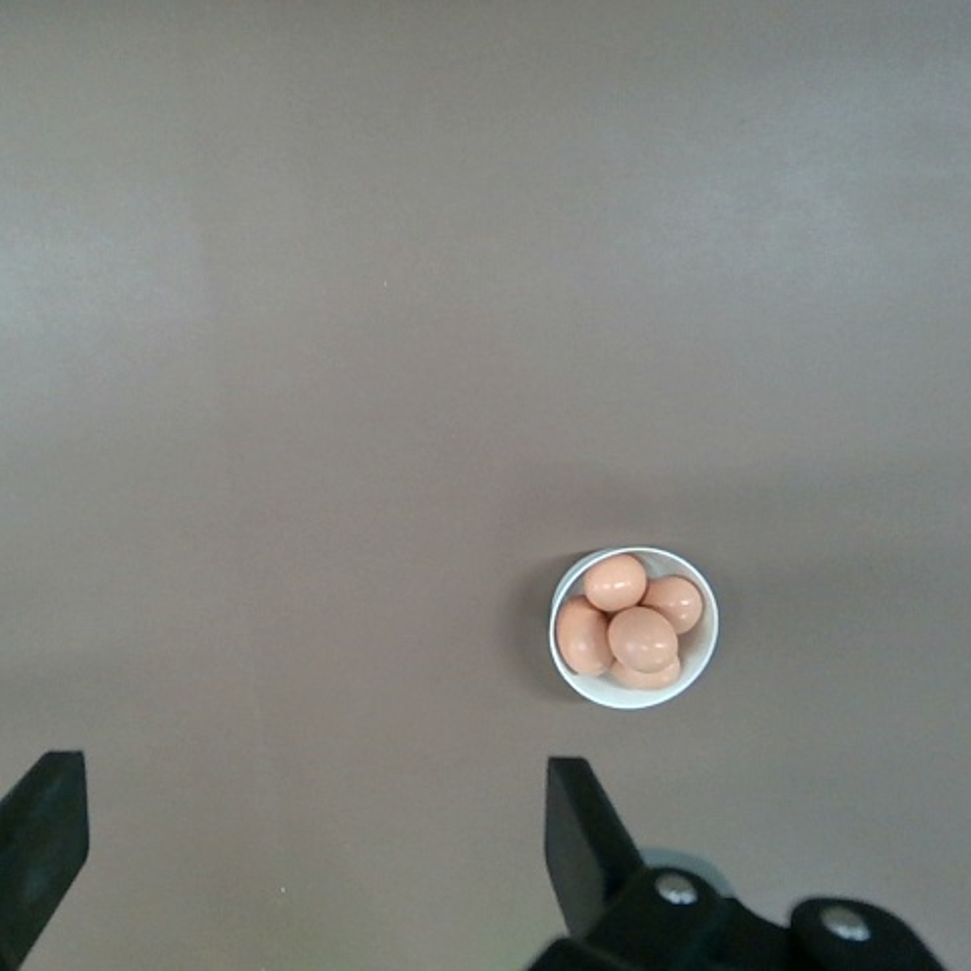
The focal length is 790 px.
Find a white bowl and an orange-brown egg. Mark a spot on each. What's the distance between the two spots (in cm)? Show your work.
White bowl: pixel (601, 688), depth ~ 55.4 cm
Orange-brown egg: pixel (579, 626), depth ~ 54.6 cm
Difference across the image ~ 4.9 cm
Depth difference = 55.4 - 54.6 = 0.8 cm
Distance = sqrt(difference across the image**2 + depth difference**2) = sqrt(4.9**2 + 0.8**2) = 5.0 cm
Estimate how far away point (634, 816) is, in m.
0.616
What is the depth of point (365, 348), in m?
0.555
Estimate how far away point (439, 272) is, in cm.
54.5
